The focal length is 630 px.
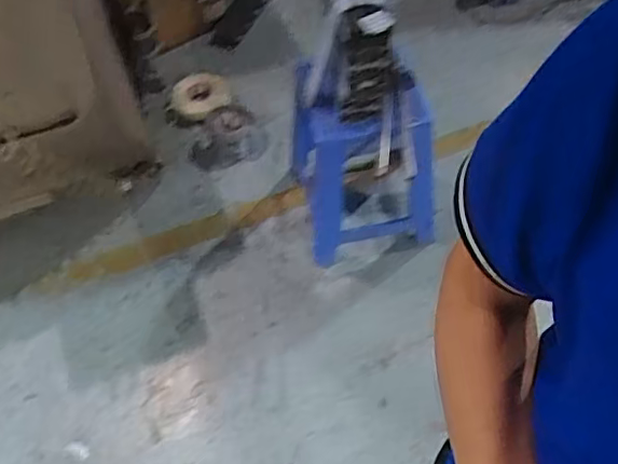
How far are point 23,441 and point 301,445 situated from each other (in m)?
0.664

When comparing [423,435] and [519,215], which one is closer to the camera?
[519,215]

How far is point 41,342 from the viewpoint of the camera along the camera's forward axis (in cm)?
165.4

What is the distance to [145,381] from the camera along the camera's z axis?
1615 millimetres

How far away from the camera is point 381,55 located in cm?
122.6

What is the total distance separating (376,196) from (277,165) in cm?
36.0

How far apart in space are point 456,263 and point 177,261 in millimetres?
1399

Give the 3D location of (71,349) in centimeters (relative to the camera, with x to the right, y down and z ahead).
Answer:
(-61.3, 30.3, 165.2)

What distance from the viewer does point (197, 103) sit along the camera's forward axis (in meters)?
2.070

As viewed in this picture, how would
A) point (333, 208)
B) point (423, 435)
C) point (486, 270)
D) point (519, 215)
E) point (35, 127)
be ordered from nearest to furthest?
point (519, 215)
point (486, 270)
point (423, 435)
point (35, 127)
point (333, 208)

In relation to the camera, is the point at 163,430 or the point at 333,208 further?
the point at 333,208

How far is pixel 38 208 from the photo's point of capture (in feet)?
6.057

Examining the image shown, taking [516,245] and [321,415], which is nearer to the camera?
[516,245]

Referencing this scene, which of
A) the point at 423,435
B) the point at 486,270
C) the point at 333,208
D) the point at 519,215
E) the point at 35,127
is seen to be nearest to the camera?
the point at 519,215

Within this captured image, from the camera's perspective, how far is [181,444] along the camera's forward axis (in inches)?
59.63

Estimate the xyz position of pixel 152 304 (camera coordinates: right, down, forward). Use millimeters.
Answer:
(-423, 197, 1724)

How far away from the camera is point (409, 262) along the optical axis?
5.538 ft

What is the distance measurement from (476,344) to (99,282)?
4.854 feet

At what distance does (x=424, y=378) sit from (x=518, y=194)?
3.937ft

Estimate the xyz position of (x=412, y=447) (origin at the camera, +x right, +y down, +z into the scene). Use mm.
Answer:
(236, 489, 1423)

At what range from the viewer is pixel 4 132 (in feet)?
5.093

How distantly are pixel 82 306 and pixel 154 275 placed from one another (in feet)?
0.670

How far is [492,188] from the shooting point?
0.390 metres
